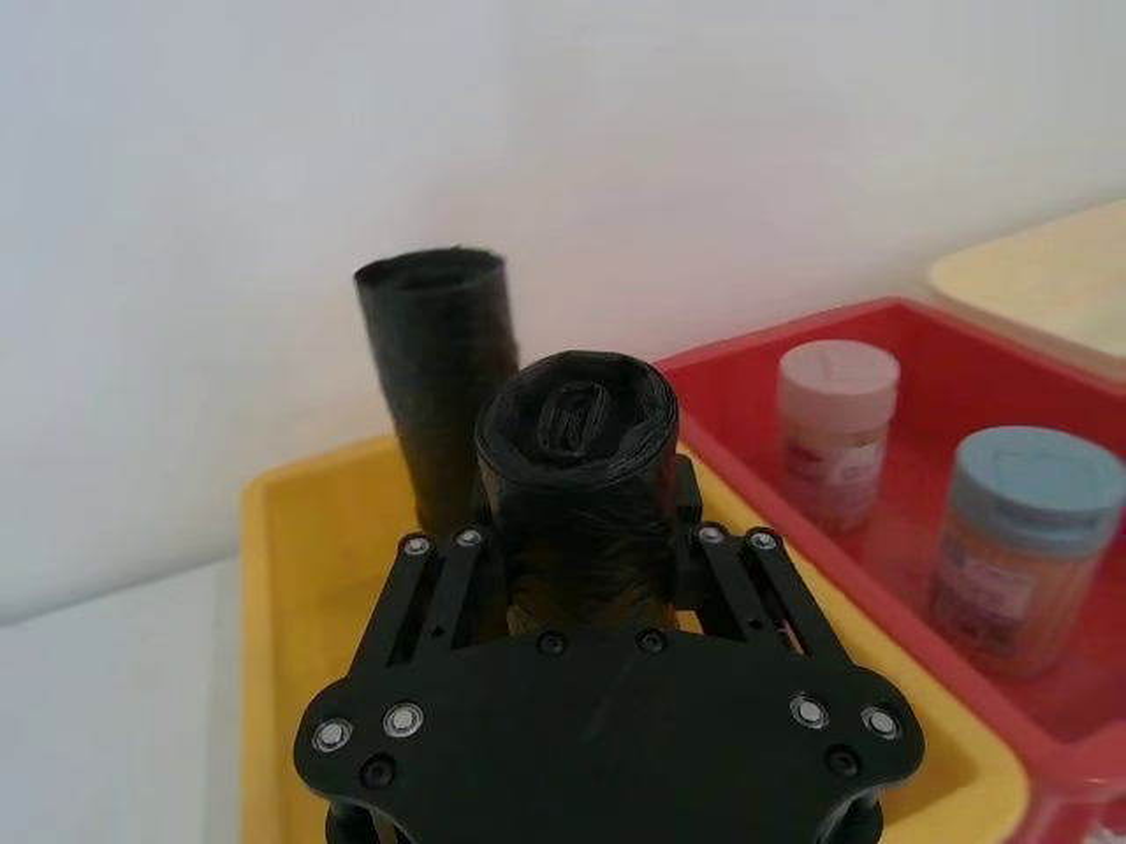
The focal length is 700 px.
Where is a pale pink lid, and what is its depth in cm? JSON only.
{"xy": [834, 382], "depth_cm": 29.9}
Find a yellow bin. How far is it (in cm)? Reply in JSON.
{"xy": [326, 519], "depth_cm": 32.4}
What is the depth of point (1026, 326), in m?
0.335
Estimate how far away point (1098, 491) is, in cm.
22.1
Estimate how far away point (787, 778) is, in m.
0.095
